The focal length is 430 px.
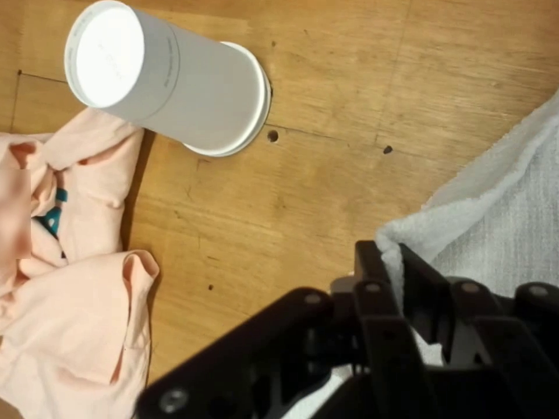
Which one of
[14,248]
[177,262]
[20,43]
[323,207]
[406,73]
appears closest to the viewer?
[406,73]

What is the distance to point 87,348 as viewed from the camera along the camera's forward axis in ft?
1.224

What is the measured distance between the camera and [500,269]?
18.0 cm

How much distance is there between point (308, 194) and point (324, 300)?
20.5cm

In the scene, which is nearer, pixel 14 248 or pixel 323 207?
pixel 323 207

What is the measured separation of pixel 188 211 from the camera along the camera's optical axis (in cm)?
36.9

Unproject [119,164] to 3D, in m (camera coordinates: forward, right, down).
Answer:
(0.367, -0.133, -0.037)

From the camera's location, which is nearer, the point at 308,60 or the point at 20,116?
the point at 308,60

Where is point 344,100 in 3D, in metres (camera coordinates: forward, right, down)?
(0.307, 0.047, -0.079)

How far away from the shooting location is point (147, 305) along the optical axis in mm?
386

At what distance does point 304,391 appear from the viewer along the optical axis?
0.117 meters

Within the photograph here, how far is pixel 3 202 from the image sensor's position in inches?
15.77

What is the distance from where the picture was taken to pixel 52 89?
0.442m

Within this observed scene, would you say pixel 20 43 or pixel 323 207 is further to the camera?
pixel 20 43

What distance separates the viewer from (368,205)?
0.978 ft

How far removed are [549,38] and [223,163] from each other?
0.243m

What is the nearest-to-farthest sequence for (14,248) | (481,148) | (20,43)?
(481,148)
(14,248)
(20,43)

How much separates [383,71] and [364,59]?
17mm

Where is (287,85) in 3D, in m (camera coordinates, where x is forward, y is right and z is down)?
(0.328, 0.007, -0.095)

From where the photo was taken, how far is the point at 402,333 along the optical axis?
0.316 feet

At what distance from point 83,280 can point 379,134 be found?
27.6 centimetres

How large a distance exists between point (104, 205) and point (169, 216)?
2.19 inches

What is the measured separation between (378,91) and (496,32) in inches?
3.20
